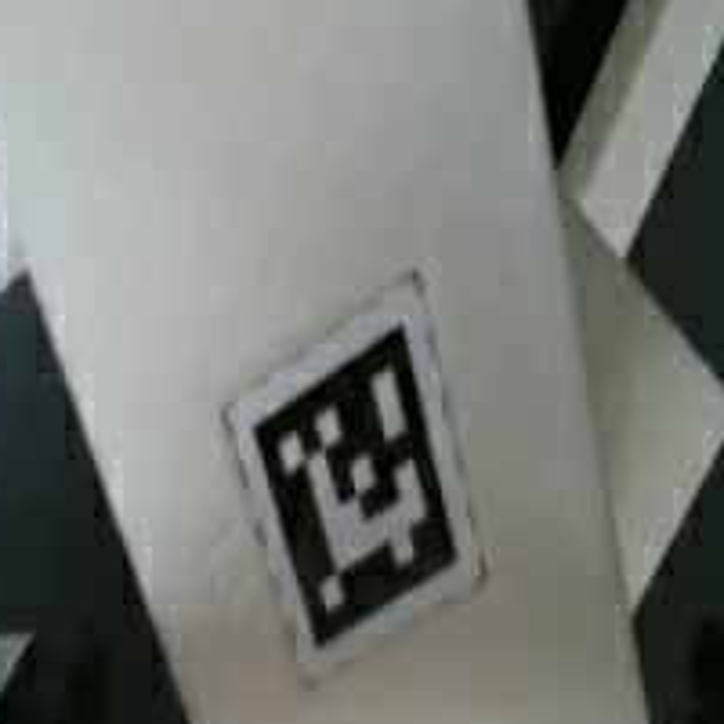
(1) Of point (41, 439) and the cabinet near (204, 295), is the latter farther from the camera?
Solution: no
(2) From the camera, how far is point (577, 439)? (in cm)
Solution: 7.0 cm
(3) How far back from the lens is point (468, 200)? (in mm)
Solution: 65 mm
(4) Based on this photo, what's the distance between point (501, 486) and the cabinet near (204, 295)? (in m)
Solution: 0.039 m
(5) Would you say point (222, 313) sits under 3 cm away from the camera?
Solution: no
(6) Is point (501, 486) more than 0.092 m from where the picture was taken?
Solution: no
